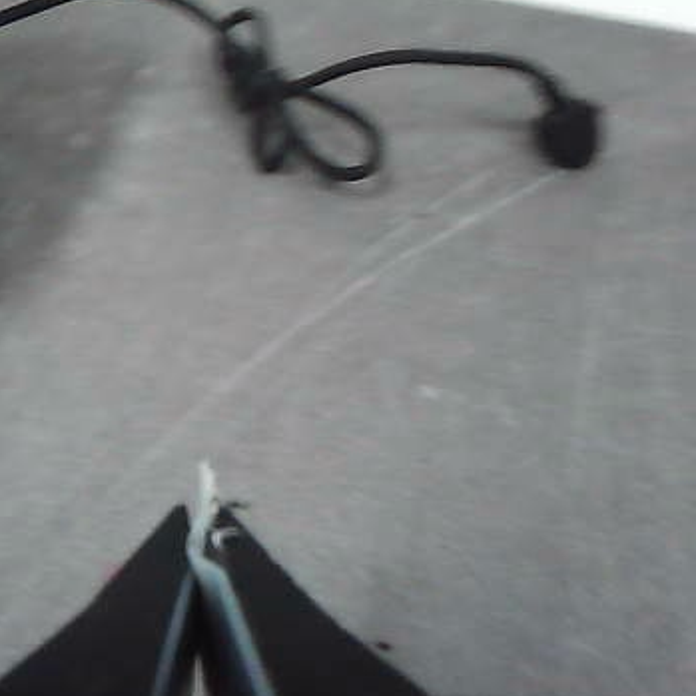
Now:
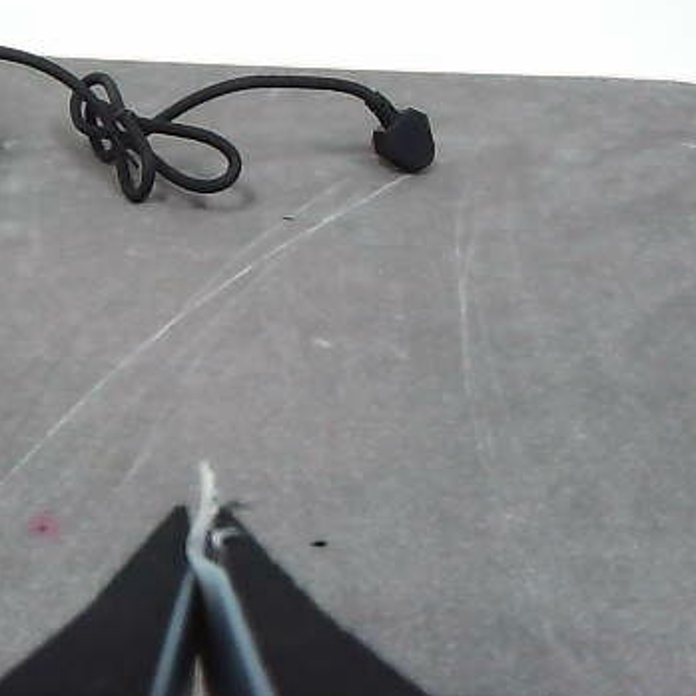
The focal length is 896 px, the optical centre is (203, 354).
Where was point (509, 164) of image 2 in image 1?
[679, 170]
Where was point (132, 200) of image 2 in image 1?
[263, 168]
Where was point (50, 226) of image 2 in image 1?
[171, 193]
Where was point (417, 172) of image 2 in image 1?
[574, 169]
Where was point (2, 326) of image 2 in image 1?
[109, 321]
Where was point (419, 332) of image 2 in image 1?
[533, 393]
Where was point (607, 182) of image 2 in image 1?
out of view
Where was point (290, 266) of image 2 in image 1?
[411, 282]
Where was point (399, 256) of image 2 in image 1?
[531, 285]
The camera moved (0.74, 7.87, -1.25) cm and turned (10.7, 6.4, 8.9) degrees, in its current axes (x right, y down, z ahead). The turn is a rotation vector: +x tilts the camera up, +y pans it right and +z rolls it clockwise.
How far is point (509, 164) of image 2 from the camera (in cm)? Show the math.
Same point in image 1: (679, 170)
Lens distortion: small
Corrected for the turn = (679, 170) rotated by (-10.7, -6.4, -8.9) degrees = (529, 286)
Shift in y = 286 - 164 = 122 px
Pixels from centre = 286 - 354 = -68 px
Depth = (focal length * move down - pixels from centre * move ahead) / shift = (896 * 7.87 - (-68) * (-1.25)) / 122 = (7051.52 - 85) / 122 = 6966.52 / 122 = 57.1 cm
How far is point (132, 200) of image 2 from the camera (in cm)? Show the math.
Same point in image 1: (263, 168)
Lens distortion: small
Corrected for the turn = (263, 168) rotated by (-10.7, -6.4, -8.9) degrees = (147, 338)
Shift in y = 338 - 200 = 138 px
Pixels from centre = 338 - 354 = -16 px
Depth = (focal length * move down - pixels from centre * move ahead) / shift = (896 * 7.87 - (-16) * (-1.25)) / 138 = (7051.52 - 20) / 138 = 7031.52 / 138 = 51.0 cm
